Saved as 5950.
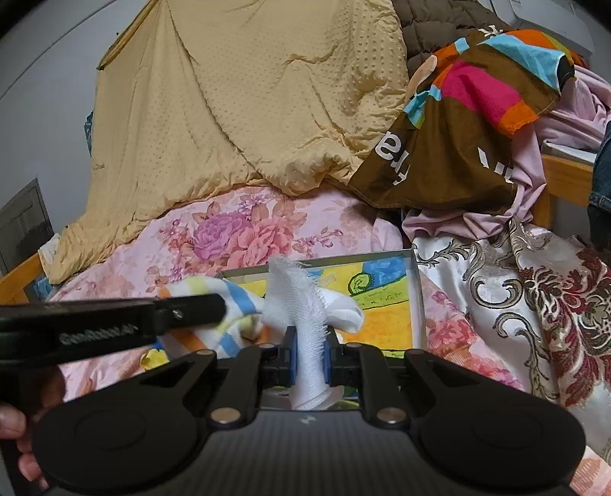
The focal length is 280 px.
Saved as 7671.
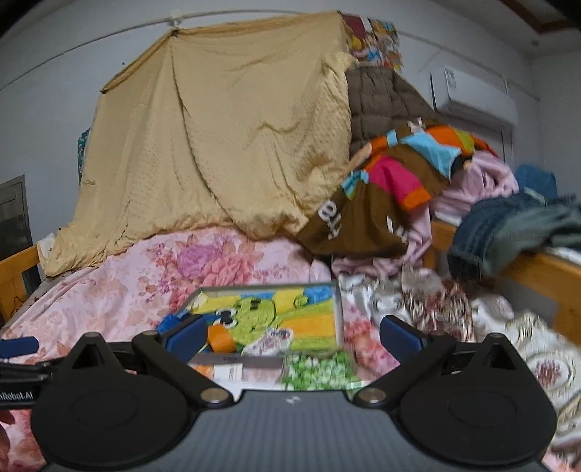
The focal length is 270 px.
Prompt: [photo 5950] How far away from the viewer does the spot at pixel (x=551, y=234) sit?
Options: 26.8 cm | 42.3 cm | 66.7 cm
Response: 26.8 cm

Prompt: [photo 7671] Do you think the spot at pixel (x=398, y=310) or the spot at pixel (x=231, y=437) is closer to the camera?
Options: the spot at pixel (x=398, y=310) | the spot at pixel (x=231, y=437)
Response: the spot at pixel (x=231, y=437)

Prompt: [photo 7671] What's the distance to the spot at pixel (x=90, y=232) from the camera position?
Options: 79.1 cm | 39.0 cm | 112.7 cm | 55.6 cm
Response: 79.1 cm

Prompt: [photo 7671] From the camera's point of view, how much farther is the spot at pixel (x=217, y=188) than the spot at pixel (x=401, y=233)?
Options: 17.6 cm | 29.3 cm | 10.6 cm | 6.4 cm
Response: 29.3 cm

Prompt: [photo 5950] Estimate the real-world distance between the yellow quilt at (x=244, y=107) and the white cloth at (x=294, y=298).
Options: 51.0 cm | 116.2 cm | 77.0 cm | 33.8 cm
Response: 77.0 cm

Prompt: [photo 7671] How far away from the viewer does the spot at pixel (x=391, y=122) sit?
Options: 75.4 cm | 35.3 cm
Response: 75.4 cm

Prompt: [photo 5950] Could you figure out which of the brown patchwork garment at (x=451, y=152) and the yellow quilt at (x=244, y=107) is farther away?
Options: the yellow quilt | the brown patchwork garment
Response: the yellow quilt

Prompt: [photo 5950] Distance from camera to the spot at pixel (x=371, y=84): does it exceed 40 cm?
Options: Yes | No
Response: Yes

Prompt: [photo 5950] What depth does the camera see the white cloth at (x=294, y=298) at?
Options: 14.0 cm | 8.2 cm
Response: 14.0 cm

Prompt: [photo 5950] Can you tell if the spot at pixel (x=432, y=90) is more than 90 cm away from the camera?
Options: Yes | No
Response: No

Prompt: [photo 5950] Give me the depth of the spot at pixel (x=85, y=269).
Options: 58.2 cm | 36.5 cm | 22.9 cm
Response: 58.2 cm

